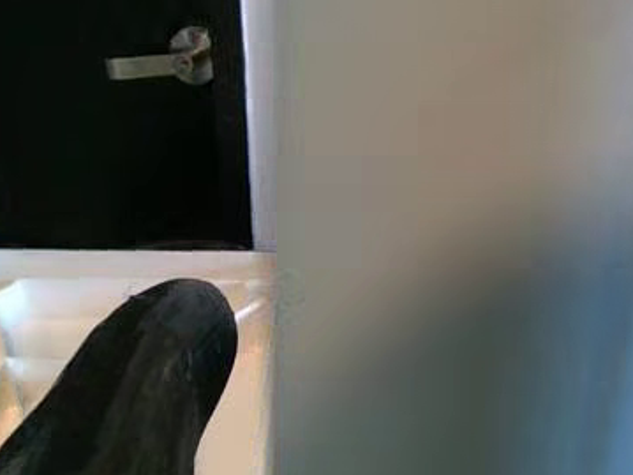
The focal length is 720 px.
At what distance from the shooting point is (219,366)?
0.089m

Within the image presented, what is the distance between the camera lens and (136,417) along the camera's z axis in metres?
0.067

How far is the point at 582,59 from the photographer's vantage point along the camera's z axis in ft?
0.164

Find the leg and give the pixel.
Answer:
(535, 242)

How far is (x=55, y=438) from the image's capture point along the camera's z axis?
0.064 meters

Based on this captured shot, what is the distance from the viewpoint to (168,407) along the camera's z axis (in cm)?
7.1

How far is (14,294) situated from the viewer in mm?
587

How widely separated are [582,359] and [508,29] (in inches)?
1.03

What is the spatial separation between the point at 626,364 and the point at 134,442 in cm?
4.3

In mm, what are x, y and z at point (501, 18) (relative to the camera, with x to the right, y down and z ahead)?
(13, -15, 49)

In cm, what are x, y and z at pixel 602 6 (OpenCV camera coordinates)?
(2.0, -1.6, 4.9)

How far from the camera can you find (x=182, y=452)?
73mm

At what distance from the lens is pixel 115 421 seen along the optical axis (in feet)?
0.216
